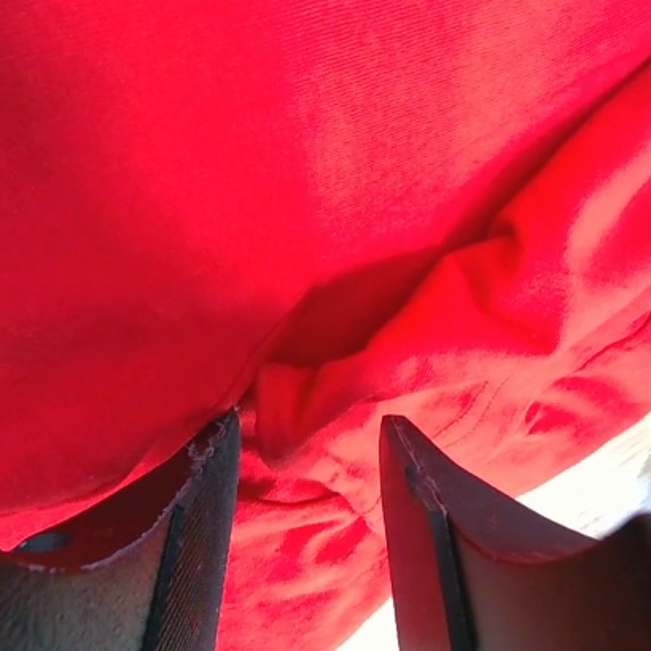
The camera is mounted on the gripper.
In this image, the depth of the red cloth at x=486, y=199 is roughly 14.8 cm.
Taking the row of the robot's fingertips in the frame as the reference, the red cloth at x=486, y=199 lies above it.
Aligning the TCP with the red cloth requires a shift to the right.
